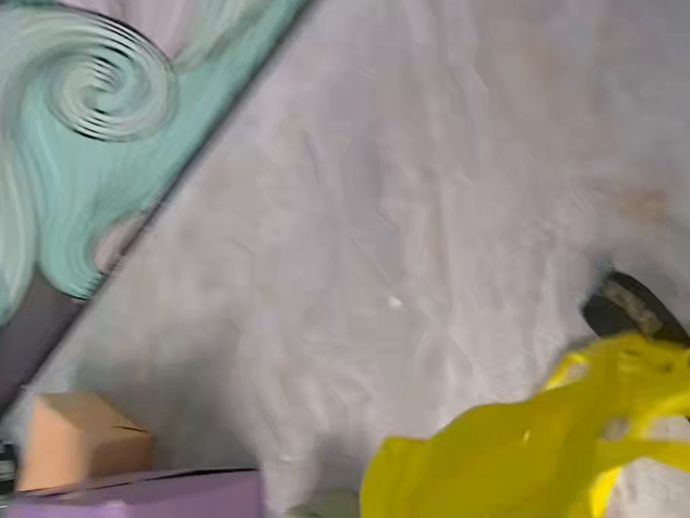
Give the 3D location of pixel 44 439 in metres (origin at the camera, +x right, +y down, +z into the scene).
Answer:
(-0.308, 0.176, 0.538)

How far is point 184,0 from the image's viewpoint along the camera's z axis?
48.9cm

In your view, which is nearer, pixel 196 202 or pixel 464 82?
pixel 464 82

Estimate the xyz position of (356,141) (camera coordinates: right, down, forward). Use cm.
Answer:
(1.2, -9.0, 44.1)

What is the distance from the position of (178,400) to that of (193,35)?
0.326 m

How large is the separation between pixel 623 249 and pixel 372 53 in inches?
10.13

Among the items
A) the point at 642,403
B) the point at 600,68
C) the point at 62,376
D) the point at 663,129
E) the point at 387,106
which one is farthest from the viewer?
the point at 62,376

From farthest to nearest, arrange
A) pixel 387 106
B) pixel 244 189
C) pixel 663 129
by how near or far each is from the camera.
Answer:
pixel 244 189, pixel 387 106, pixel 663 129

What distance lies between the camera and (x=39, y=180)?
570mm

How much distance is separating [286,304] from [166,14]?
0.262m

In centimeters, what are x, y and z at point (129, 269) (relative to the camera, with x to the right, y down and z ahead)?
(-24.3, 1.5, 60.9)

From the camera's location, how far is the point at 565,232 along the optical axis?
1.065 ft

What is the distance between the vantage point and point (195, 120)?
0.579m

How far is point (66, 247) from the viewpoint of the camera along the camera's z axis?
2.108 ft

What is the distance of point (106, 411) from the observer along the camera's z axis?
555 mm

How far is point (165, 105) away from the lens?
1.821 ft

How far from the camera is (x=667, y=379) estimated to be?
255 millimetres

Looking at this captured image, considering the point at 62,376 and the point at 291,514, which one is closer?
the point at 291,514

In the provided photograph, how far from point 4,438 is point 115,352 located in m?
0.299

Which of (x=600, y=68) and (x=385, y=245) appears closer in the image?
(x=600, y=68)

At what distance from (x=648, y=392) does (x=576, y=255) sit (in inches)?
3.67

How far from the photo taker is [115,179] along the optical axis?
59.9 centimetres

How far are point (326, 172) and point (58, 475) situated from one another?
386 millimetres
